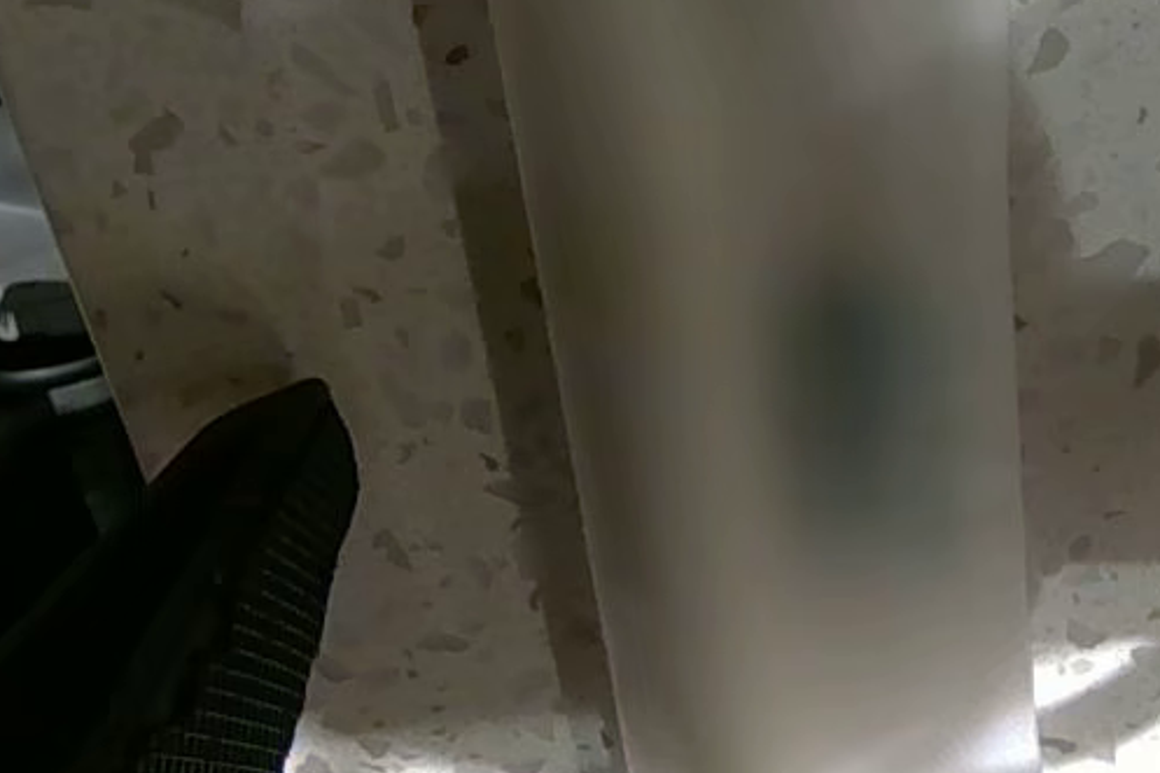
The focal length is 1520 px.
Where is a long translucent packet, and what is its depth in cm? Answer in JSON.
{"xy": [759, 255], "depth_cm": 12.2}
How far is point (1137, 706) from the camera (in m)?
0.152
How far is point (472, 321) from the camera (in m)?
0.124
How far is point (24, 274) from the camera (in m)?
0.756
